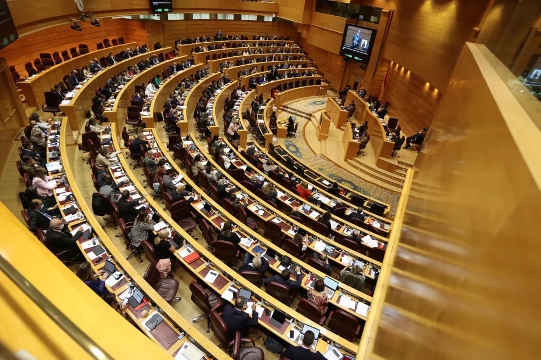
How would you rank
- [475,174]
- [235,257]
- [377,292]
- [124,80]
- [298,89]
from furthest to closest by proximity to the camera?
[298,89], [124,80], [235,257], [377,292], [475,174]

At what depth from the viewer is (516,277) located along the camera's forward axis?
1.14 meters

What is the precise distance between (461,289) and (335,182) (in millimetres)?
7297

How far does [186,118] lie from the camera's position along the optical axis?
34.7 ft

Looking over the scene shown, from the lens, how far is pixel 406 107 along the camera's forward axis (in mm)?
14094

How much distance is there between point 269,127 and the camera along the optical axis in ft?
44.0

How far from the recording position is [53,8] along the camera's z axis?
9.64 m

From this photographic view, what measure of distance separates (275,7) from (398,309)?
2315 centimetres

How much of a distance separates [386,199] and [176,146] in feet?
22.5

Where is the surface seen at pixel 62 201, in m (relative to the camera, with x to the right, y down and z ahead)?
(-4.04, 0.41, 5.82)

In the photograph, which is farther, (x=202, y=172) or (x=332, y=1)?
(x=332, y=1)

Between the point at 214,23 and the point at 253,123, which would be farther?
the point at 214,23

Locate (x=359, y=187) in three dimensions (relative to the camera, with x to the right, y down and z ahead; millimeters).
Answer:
(3106, 247, 10492)

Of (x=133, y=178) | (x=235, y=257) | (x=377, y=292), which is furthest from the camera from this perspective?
(x=133, y=178)

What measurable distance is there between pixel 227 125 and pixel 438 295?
410 inches

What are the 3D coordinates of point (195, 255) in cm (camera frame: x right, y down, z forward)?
(-129, 130, 518)

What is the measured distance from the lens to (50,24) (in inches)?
378

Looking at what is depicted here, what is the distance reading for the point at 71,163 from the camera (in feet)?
25.3

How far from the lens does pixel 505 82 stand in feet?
7.66

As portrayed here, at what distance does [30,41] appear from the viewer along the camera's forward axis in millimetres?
11914

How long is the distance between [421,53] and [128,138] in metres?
11.5

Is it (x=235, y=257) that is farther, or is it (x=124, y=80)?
(x=124, y=80)

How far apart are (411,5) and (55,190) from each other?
585 inches
